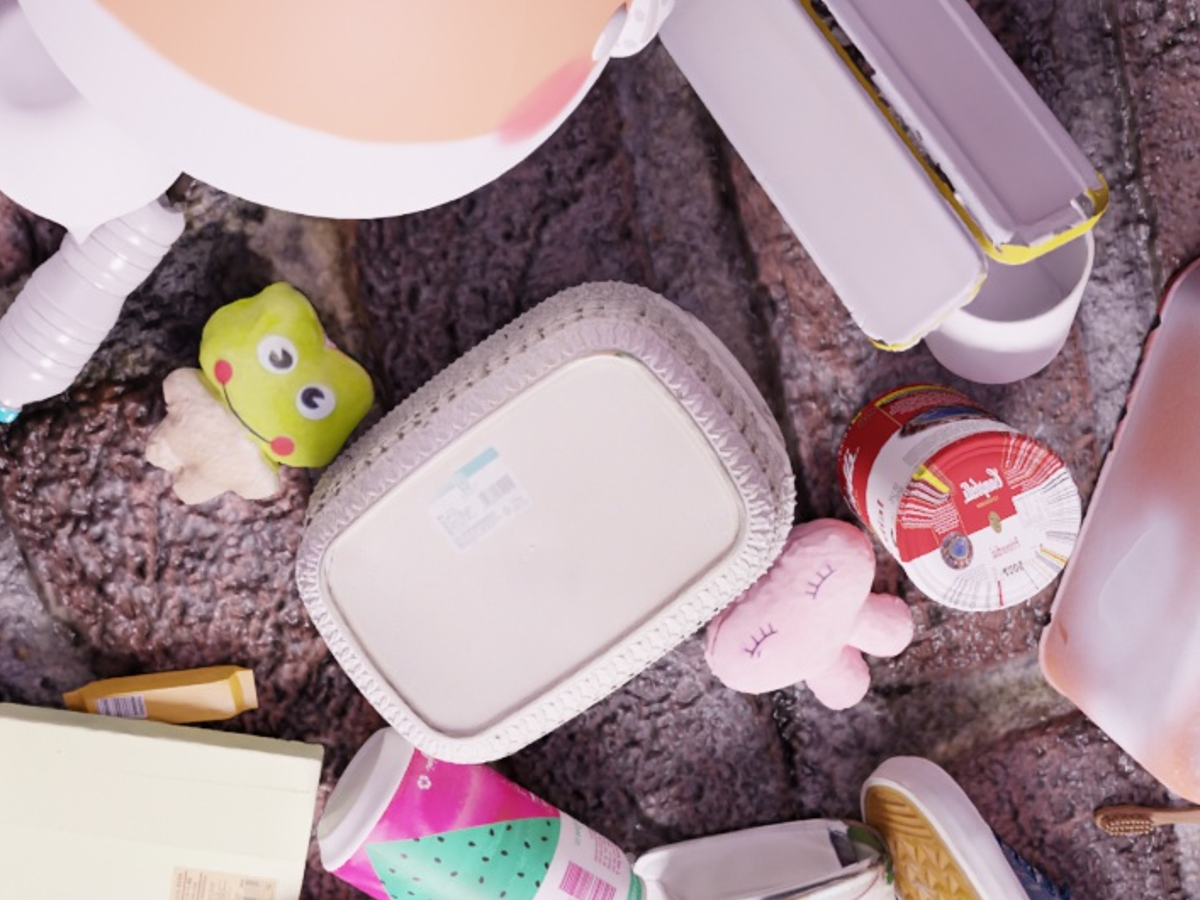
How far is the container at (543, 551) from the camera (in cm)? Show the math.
Endpoints: (345, 674), (748, 372)
True size ~ 24.2 cm
Size in the image = sqrt((748 - 345)**2 + (674 - 372)**2) = 504 px
Focal length ~ 1560 px
Depth = focal length * true size / size in the image = 1560 * 24.2 / 504 = 74.9 cm
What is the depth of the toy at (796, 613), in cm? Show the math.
Endpoints: (863, 532), (729, 688)
True size ~ 10.9 cm
Size in the image = sqrt((863 - 729)**2 + (688 - 532)**2) = 206 px
Depth = focal length * true size / size in the image = 1560 * 10.9 / 206 = 82.5 cm
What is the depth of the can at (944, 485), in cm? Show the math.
Endpoints: (865, 404), (1048, 586)
True size ~ 12.8 cm
Size in the image = sqrt((1048 - 865)**2 + (586 - 404)**2) = 258 px
Depth = focal length * true size / size in the image = 1560 * 12.8 / 258 = 77.4 cm
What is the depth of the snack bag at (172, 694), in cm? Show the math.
Endpoints: (67, 708), (256, 686)
True size ~ 10.1 cm
Size in the image = sqrt((256 - 67)**2 + (708 - 686)**2) = 190 px
Depth = focal length * true size / size in the image = 1560 * 10.1 / 190 = 82.9 cm
